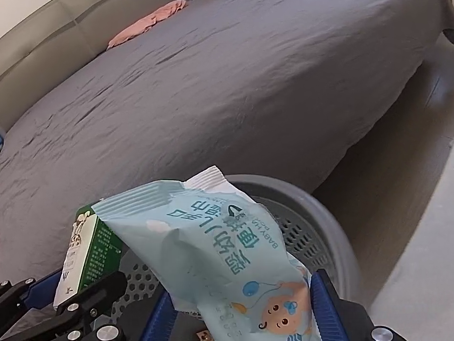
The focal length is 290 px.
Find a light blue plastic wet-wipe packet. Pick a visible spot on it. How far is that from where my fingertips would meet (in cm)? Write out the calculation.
Where the fingertips would meet: at (248, 291), depth ≈ 12.9 cm
Light blue plastic wet-wipe packet: at (214, 247), depth ≈ 10.7 cm
Forward = object depth - fingertip depth = 10.7 - 12.9 = -2.2 cm
Right of the fingertips ≈ -1.3 cm
Down from the fingertips ≈ -2.3 cm
Distance = sqrt(forward^2 + right^2 + down^2) = sqrt((-2.2)^2 + (-1.3)^2 + (-2.3)^2) = 3.4 cm
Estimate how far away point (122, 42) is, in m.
1.700
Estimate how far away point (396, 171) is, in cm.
83.7
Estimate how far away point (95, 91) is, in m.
0.854
